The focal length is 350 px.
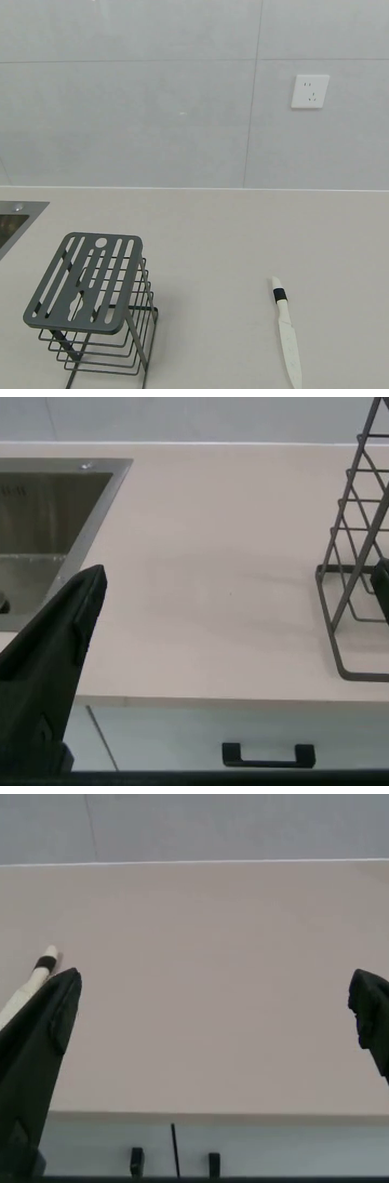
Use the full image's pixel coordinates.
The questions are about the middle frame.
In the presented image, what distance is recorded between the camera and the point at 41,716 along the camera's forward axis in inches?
3.21

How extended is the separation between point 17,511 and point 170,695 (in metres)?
0.530

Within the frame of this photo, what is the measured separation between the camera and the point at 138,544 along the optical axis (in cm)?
47.3

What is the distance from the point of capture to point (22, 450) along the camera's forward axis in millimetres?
722

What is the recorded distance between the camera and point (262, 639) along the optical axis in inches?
13.76

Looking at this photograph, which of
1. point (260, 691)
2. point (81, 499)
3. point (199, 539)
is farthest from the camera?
point (81, 499)

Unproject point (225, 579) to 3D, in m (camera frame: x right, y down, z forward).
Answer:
(0.037, -0.013, 0.417)

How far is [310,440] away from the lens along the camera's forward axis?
2.398 ft

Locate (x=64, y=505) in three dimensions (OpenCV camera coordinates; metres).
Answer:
(-0.234, -0.155, 0.659)

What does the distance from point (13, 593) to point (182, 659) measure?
1.464ft

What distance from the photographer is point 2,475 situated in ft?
2.103

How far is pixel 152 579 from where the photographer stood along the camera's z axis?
1.380 ft

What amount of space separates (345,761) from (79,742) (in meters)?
0.313

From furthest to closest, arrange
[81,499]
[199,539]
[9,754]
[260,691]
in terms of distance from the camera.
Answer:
[81,499]
[199,539]
[260,691]
[9,754]

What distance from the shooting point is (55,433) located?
0.740 metres

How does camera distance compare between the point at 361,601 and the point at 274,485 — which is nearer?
the point at 361,601

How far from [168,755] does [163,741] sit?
0.038 metres

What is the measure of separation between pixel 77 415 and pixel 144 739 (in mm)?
630

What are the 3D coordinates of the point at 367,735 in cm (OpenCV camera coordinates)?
(18.5, 15.4, 36.2)

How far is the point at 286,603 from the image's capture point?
386 mm

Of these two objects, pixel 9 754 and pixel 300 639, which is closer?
pixel 9 754

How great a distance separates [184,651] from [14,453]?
1.963 ft

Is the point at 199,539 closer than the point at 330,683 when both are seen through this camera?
No
